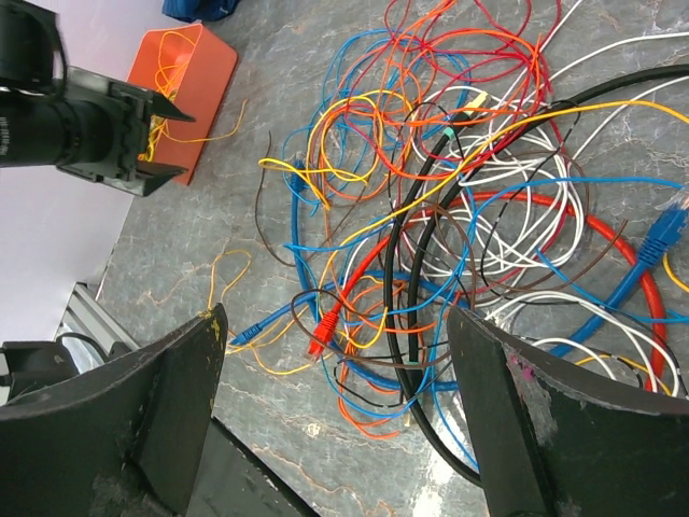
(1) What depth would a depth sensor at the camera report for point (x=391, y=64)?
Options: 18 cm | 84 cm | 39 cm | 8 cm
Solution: 39 cm
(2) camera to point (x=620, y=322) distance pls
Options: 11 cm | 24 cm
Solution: 24 cm
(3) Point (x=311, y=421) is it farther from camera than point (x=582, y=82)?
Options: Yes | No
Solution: Yes
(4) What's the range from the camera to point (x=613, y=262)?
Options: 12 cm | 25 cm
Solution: 25 cm
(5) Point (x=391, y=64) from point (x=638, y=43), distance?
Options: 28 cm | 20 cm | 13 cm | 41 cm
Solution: 20 cm
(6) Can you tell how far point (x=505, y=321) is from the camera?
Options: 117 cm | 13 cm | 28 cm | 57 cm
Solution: 28 cm
